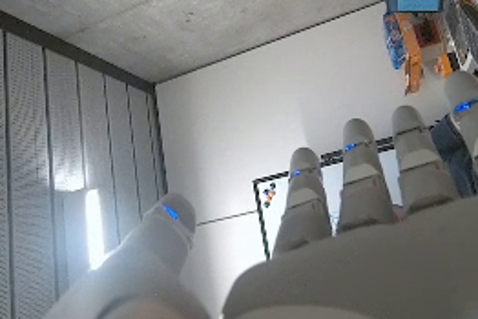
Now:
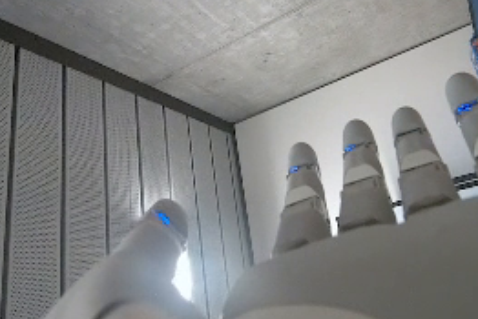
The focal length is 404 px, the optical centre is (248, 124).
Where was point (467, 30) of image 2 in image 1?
[382, 5]
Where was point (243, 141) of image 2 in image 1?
[164, 103]
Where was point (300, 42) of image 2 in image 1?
[224, 5]
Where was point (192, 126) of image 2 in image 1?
[109, 85]
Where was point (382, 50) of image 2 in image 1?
[304, 19]
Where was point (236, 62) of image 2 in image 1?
[157, 20]
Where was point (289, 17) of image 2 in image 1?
out of view
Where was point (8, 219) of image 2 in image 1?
out of view
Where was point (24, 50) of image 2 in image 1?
out of view
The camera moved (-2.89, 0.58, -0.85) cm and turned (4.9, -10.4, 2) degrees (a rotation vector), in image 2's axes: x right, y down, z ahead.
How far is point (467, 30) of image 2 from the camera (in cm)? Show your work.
Match in image 1: (382, 5)
Lens distortion: small, but non-square pixels can throw off triangulation
Depth by eye ≈ 211.1 cm
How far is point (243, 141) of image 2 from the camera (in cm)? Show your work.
Match in image 1: (164, 103)
Lens distortion: small
Without the rotation = (164, 103) rotated by (-4.9, 10.4, -2) degrees = (238, 139)
Parallax in x = 238 - 243 = -5 px, too small to triangulate
Depth by eye ≈ 265.3 cm
